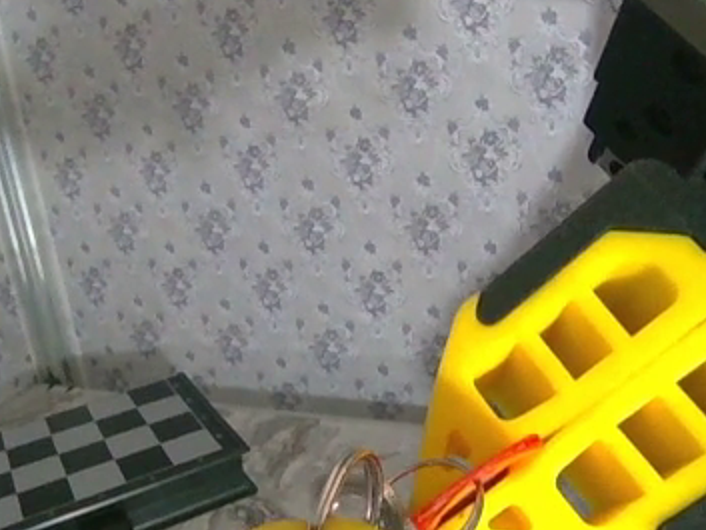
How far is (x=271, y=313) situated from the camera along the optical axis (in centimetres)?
83.0

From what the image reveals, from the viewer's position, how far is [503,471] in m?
0.12

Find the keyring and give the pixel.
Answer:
[349, 495]

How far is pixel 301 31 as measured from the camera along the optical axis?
71.5 centimetres

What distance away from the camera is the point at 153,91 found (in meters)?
0.79

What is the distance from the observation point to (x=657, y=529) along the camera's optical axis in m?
0.12

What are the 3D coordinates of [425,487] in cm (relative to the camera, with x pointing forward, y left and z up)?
(12.8, -1.2, -3.6)

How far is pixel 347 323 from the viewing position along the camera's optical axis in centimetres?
80.0

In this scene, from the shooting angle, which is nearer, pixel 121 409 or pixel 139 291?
pixel 121 409

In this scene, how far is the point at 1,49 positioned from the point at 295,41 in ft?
1.15

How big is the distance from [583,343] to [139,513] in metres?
0.53

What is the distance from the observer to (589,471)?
12.6cm

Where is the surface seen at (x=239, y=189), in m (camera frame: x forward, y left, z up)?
(0.793, 0.117, 0.077)

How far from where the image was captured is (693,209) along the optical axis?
125 mm

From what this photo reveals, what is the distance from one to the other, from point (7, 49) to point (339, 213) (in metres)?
0.42

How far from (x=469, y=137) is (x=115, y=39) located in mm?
373

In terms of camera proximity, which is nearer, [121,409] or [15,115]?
[121,409]

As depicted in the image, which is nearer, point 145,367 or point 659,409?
point 659,409
